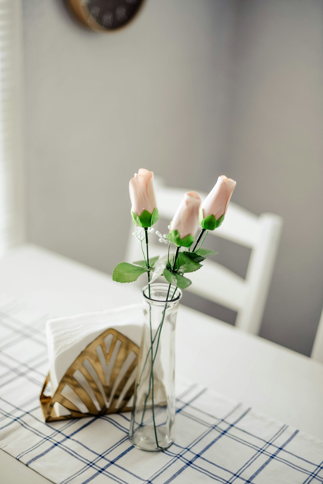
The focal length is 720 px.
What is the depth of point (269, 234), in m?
1.204
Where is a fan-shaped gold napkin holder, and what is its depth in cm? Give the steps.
Pixel: (95, 380)
Edges: (46, 421), (137, 345)
Size in the image = sqrt((137 - 46)^2 + (421 - 345)^2) = 119 px
True size: about 14.7 cm
Depth = focal length * true size / size in the image = 720 * 14.7 / 119 = 88.9 cm
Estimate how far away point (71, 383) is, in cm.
87.9
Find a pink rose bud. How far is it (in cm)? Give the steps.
Pixel: (143, 198)
Edges: (141, 168), (144, 226)
Size in the image = sqrt((144 - 141)^2 + (226 - 168)^2) = 58 px
True size: about 6.3 cm
Depth = focal length * true size / size in the image = 720 * 6.3 / 58 = 78.2 cm
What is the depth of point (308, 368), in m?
1.041
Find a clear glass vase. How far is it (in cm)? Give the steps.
Pixel: (156, 371)
Edges: (151, 450), (162, 285)
Size in the image = sqrt((162 - 151)^2 + (450 - 285)^2) = 165 px
True size: about 19.3 cm
Depth = focal length * true size / size in the image = 720 * 19.3 / 165 = 84.2 cm
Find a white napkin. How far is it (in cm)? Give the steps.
Pixel: (85, 333)
Edges: (48, 353), (141, 307)
Size in the image = sqrt((141 - 48)^2 + (353 - 307)^2) = 104 px
True size: about 13.0 cm
Depth = focal length * true size / size in the image = 720 * 13.0 / 104 = 90.0 cm
